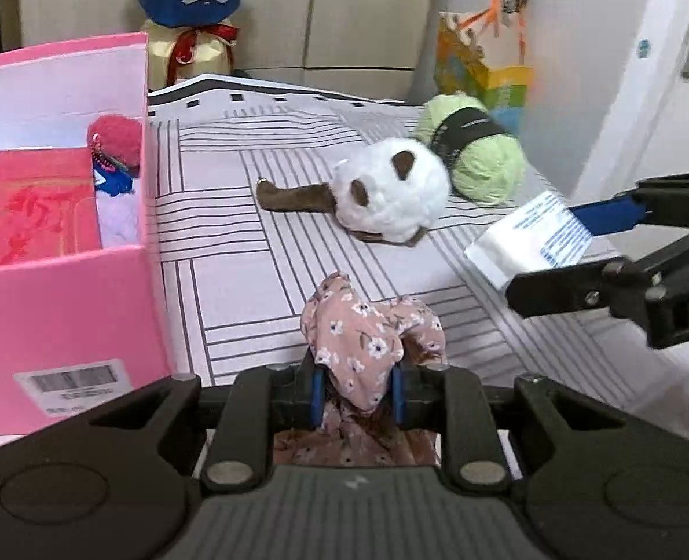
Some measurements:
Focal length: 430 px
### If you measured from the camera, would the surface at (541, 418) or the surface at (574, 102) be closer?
surface at (541, 418)

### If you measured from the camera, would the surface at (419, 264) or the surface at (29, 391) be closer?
surface at (29, 391)

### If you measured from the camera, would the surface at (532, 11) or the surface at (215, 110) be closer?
surface at (215, 110)

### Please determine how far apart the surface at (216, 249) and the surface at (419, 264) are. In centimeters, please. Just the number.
14.3

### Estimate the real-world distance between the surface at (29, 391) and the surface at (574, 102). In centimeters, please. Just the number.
85.3

